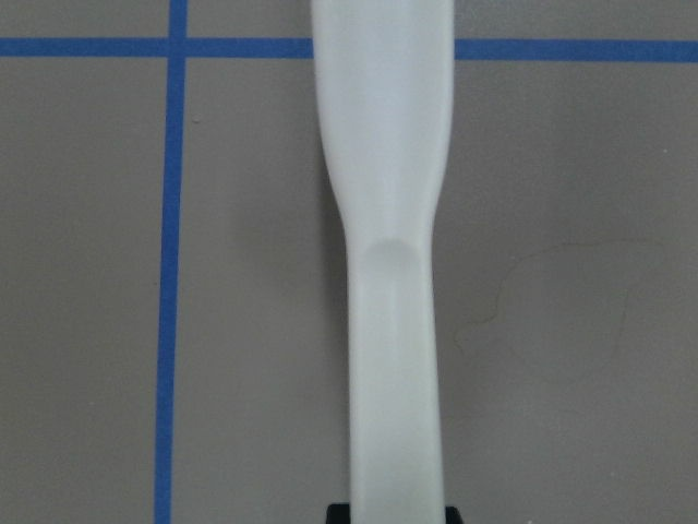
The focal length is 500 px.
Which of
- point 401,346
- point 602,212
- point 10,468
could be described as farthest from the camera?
point 10,468

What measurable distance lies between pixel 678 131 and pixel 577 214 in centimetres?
6.0

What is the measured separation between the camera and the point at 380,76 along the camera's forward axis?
0.453 feet

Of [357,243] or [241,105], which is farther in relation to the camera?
[241,105]

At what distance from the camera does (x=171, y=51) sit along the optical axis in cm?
26.8

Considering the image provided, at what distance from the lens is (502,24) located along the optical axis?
246mm

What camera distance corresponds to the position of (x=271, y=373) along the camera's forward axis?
273mm

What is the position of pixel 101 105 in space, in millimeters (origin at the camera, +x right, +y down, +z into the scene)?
(-135, -84, 274)

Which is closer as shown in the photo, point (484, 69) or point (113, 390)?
point (484, 69)

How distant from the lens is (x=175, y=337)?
0.913ft

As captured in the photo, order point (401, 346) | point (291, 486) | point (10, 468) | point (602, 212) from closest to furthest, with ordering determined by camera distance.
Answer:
1. point (401, 346)
2. point (602, 212)
3. point (291, 486)
4. point (10, 468)

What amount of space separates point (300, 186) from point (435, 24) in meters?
0.136

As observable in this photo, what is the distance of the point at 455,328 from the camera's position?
0.259m

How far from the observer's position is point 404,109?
0.138 meters

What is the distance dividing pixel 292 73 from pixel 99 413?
217 mm

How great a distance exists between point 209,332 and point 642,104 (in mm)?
247

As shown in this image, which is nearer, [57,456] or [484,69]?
[484,69]

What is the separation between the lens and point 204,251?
273mm

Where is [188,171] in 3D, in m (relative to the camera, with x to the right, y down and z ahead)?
(-0.087, -0.048, 0.271)

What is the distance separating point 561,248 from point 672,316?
6.2 centimetres

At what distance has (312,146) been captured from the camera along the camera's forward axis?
262mm

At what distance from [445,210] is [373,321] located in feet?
0.432

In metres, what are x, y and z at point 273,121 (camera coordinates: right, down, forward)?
(-0.040, -0.072, 0.264)
